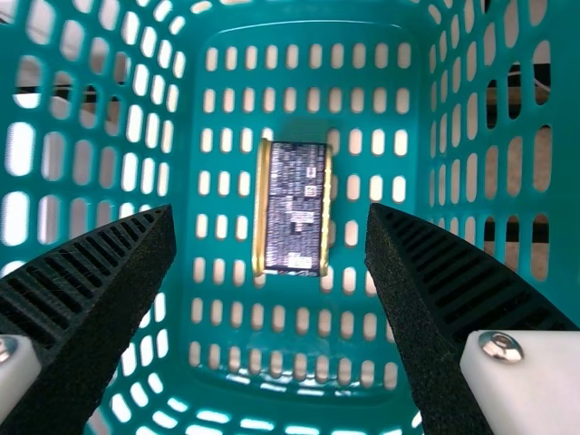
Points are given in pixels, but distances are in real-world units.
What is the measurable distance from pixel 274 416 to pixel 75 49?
28.0cm

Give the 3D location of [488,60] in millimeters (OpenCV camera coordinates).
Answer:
(103, -79, 183)

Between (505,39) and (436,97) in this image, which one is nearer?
(505,39)

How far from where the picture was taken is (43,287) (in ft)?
0.277

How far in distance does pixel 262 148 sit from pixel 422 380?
0.618 ft

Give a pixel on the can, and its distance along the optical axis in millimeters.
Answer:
(294, 208), 239 millimeters

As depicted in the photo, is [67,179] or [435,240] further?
[67,179]

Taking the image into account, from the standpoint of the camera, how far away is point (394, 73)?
11.26 inches

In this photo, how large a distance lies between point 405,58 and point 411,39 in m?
0.016

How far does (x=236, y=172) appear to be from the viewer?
0.303 metres

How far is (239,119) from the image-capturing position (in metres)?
0.303

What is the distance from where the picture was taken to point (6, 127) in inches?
6.35

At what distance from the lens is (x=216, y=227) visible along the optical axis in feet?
0.999

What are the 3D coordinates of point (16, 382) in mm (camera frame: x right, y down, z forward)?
(-47, 30, 61)

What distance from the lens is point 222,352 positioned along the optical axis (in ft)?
0.988

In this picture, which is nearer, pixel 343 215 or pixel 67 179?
pixel 67 179

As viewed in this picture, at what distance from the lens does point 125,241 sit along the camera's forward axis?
107 millimetres

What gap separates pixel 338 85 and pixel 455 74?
0.097 meters
